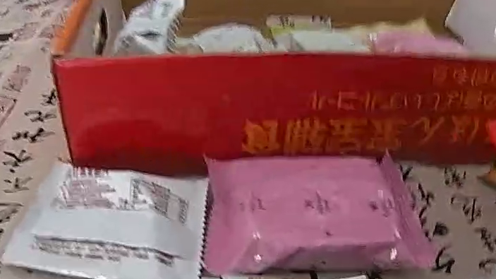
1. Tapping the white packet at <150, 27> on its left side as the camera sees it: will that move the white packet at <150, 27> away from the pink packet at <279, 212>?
no
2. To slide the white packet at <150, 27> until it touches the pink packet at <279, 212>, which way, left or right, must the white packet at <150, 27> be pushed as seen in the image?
right
